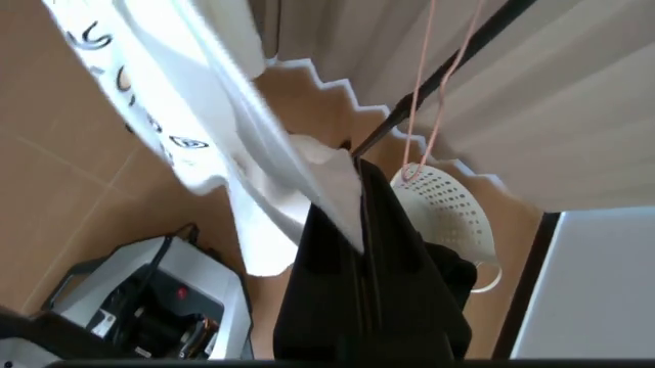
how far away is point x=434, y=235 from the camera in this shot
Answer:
1.38 m.
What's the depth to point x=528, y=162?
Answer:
1.24 m.
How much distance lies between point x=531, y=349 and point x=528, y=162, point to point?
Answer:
0.72 m.
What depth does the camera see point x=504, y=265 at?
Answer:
1.47 m.
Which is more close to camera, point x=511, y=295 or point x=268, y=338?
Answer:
Point x=268, y=338.
